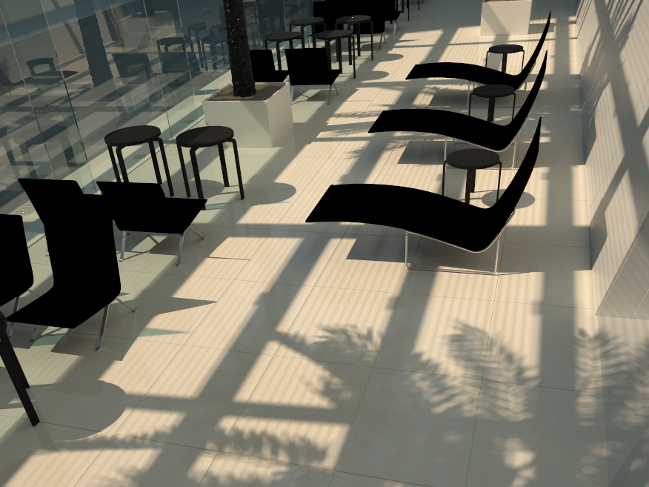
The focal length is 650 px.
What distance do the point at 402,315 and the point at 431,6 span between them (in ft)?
51.7

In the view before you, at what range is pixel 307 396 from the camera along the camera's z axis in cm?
466

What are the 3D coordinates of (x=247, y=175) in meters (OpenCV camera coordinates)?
(-1.03, -0.88, 8.91)

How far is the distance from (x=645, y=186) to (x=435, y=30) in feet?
39.6

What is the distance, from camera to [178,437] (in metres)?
4.34

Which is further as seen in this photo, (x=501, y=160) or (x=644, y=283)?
(x=501, y=160)

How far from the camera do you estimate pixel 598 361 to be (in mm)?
4820

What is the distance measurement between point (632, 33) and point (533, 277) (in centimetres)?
378

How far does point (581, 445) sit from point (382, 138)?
6.44 m

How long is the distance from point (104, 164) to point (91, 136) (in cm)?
41

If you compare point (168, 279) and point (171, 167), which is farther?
point (171, 167)

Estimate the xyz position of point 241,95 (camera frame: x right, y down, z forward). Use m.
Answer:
(-1.21, -2.10, 10.02)

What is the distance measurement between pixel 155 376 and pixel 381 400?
181 centimetres

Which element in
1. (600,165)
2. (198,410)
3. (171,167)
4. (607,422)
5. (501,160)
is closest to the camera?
(607,422)

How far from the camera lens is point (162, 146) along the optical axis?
8181mm

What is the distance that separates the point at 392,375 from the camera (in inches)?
190

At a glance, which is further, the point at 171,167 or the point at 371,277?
the point at 171,167

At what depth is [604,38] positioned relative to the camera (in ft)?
33.9

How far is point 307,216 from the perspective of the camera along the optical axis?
759 cm

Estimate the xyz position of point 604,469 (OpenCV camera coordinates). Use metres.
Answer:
(1.73, 1.37, 3.84)

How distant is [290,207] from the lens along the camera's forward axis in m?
7.83

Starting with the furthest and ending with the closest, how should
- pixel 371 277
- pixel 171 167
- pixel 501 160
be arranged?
pixel 171 167 → pixel 501 160 → pixel 371 277

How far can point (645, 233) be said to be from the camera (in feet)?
16.4
